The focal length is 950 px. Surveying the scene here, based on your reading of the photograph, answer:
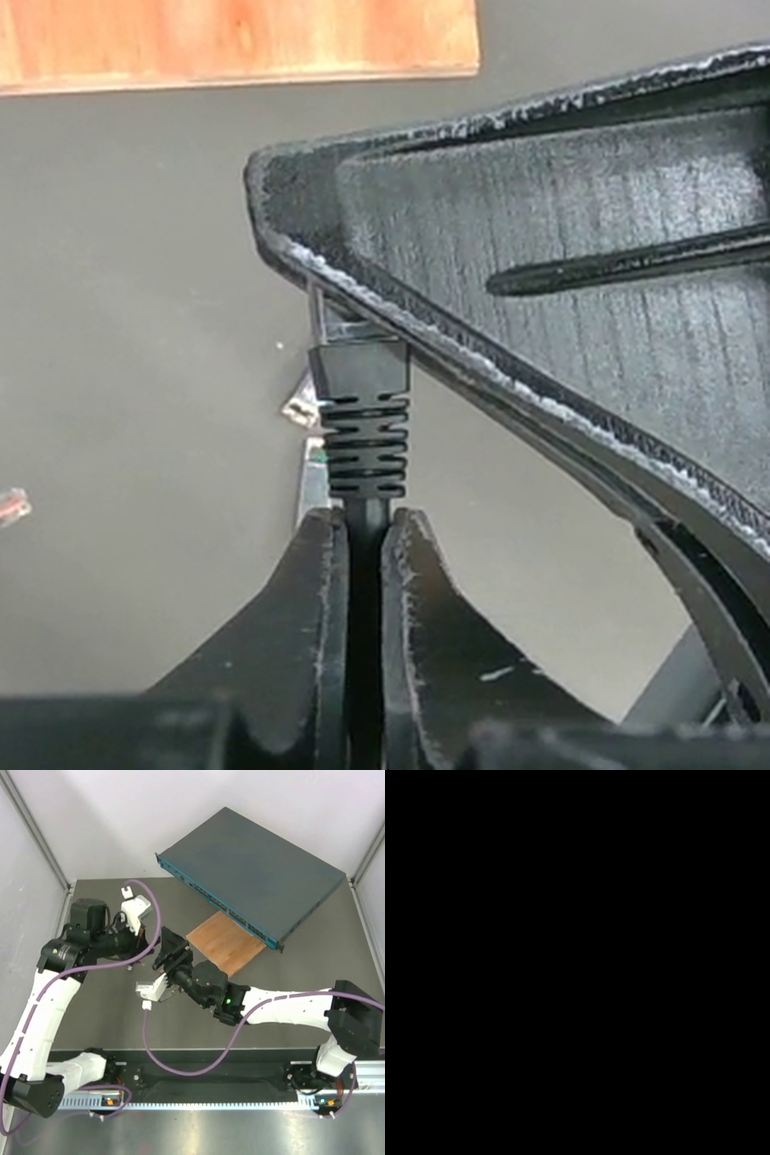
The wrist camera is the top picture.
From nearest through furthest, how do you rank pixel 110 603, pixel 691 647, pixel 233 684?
pixel 233 684
pixel 110 603
pixel 691 647

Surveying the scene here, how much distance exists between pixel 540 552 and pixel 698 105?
0.328 metres

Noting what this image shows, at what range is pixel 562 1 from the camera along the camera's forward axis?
0.463m

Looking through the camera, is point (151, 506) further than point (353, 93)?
No

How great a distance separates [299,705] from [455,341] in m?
0.061

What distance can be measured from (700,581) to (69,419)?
1.094ft

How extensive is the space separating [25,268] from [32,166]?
4.7cm

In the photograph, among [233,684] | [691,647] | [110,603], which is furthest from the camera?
[691,647]

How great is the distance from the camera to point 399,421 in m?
0.133

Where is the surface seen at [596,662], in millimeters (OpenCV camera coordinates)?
(96, 126, 428)

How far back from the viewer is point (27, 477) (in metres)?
0.411

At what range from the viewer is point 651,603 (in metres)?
0.434

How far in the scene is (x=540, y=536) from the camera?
0.432 meters

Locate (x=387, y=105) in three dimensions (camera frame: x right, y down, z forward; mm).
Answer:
(1, -130, 447)

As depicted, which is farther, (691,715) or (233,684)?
(691,715)

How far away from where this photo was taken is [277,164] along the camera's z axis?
12.6 cm

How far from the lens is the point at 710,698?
1.422 ft

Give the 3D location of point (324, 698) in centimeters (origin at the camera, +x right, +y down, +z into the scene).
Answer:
(-0.5, 2.6, 7.9)

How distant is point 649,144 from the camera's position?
0.126 m

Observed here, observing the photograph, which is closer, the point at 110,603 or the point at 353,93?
the point at 110,603

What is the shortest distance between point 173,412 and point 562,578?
0.191 meters

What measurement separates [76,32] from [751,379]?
15.34 inches

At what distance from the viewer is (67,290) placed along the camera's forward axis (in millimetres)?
422
